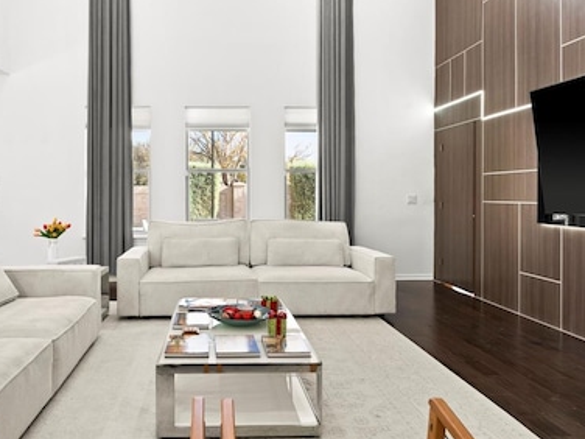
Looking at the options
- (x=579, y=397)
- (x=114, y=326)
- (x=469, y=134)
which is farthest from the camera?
(x=469, y=134)

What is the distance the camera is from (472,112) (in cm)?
623

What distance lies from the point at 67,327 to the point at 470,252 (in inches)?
171

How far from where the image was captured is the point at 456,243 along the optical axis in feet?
22.1

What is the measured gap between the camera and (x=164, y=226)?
18.8 ft

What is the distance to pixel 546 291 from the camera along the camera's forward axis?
4.95 meters

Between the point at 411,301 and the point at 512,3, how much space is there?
9.29 feet

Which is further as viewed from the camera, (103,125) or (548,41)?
(103,125)

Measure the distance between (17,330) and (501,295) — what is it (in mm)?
4246

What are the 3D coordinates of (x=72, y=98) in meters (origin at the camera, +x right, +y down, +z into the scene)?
(-2.59, -1.42, 6.84)

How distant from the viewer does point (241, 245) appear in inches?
230

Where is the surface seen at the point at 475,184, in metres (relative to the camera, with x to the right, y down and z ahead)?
(1.79, -0.35, 6.23)

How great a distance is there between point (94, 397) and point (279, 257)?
2839mm

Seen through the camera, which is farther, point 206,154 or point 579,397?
point 206,154

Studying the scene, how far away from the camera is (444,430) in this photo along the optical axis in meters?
1.58

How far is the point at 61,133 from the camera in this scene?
22.5 ft

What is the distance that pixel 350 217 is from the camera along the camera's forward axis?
23.7 ft

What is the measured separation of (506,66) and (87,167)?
4.49 m

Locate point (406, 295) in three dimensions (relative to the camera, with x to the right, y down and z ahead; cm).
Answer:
(116, 77, 642)

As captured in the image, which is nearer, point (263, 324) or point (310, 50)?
point (263, 324)

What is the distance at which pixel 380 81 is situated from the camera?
7289 mm

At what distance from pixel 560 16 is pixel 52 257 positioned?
15.2 ft

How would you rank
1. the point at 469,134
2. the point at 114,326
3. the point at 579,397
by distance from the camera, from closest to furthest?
1. the point at 579,397
2. the point at 114,326
3. the point at 469,134
